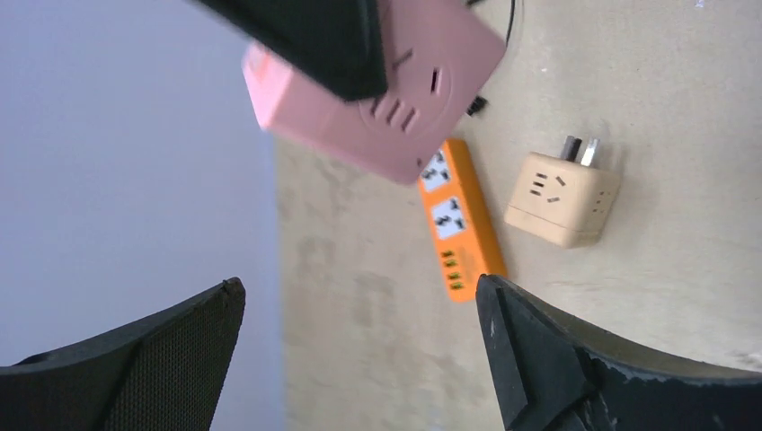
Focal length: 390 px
Q: If the camera image were mistakenly flipped horizontally, would the beige cube adapter appear to the left or right of the gripper?
A: Left
Q: Would cropping away the left half of the photo leave the beige cube adapter in it?
A: Yes
